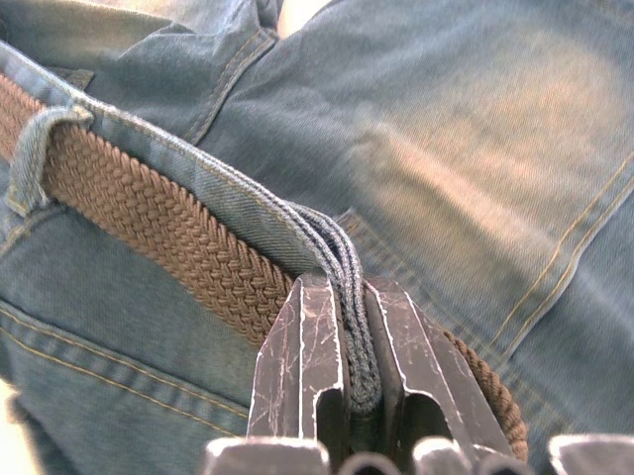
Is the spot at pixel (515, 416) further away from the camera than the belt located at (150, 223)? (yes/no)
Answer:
no
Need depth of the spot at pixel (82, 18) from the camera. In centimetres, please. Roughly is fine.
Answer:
approximately 28 centimetres
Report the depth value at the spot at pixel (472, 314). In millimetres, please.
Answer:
approximately 173 millimetres
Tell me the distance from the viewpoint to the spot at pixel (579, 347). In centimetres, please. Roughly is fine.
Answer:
approximately 16 centimetres
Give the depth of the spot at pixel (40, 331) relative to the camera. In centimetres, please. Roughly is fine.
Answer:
approximately 14 centimetres
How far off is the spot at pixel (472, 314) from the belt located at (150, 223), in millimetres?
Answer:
approximately 137 millimetres
